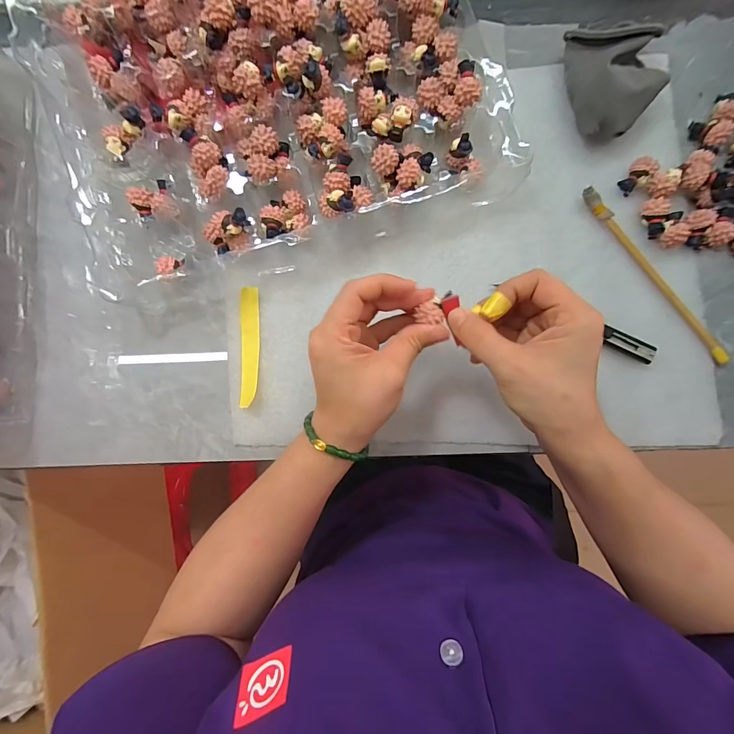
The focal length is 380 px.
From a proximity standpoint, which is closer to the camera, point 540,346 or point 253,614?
point 540,346

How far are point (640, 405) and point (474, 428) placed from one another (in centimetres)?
14.2

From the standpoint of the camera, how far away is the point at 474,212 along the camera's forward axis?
0.33 meters

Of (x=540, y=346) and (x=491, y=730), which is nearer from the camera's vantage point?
(x=491, y=730)

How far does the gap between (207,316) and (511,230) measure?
27.9 centimetres

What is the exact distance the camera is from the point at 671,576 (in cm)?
24.0

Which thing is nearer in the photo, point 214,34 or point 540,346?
point 540,346

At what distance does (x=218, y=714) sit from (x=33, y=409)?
29.4 cm

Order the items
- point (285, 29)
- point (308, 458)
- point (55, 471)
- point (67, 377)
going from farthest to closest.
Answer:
point (55, 471) → point (67, 377) → point (285, 29) → point (308, 458)

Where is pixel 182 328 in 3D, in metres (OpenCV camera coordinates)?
(-0.163, -0.034, 0.338)

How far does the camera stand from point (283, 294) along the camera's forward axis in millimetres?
335

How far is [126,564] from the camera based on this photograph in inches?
17.03

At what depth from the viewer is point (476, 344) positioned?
232 millimetres

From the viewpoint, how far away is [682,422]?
0.32 meters

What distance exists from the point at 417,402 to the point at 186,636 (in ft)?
0.77

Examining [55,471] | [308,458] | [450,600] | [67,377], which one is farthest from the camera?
[55,471]

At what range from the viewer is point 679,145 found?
1.115ft

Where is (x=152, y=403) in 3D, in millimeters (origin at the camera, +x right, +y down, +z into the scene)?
(-187, 32, 334)

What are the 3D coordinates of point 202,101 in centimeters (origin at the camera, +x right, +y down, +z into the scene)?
(-13.4, -21.7, 31.2)

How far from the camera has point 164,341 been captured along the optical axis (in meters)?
0.34

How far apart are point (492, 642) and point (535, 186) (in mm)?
340

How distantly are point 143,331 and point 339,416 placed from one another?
214mm

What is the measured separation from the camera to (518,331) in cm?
26.4
